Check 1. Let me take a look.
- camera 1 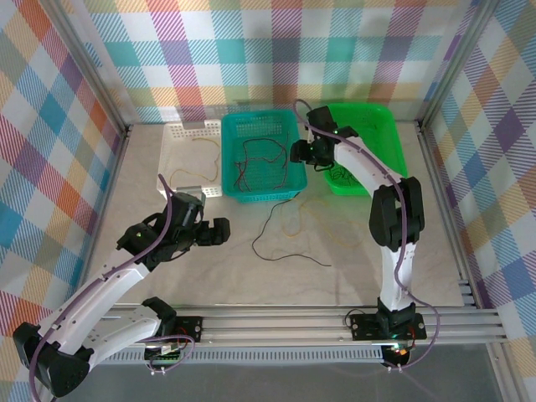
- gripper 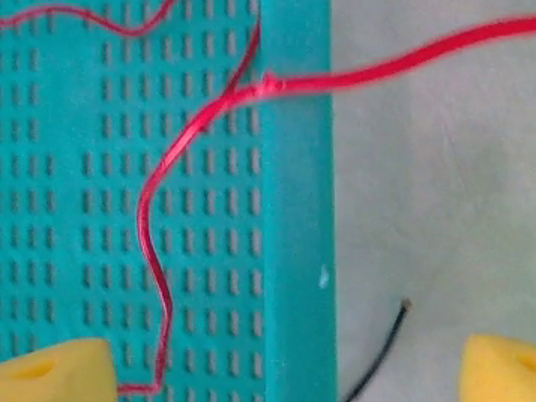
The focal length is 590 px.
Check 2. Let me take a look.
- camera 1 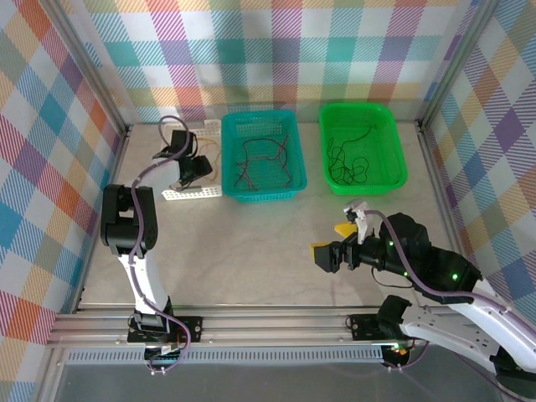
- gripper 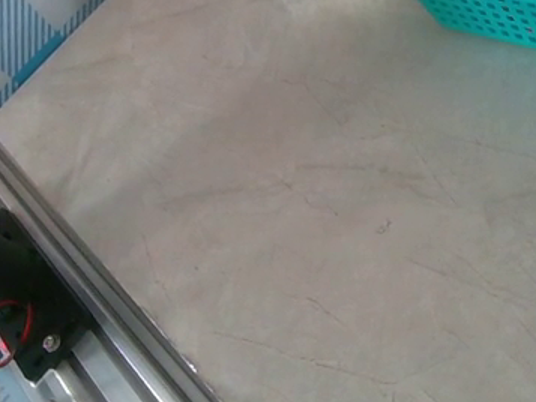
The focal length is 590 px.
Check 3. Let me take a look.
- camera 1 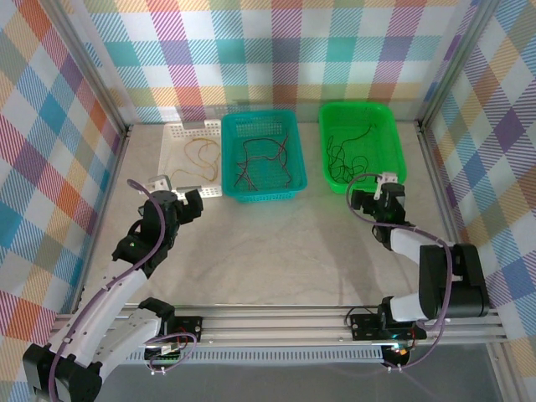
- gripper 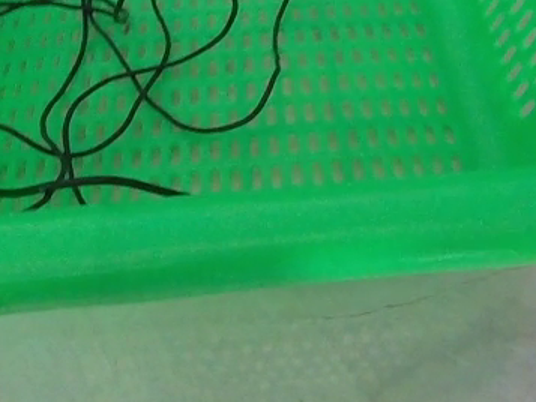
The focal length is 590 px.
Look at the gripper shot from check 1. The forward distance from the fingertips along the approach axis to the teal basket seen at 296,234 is 22 mm.
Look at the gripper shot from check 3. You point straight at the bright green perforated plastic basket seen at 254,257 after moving 5 mm to the left and 20 mm up.
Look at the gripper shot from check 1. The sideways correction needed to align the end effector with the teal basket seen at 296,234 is 2 mm to the right.
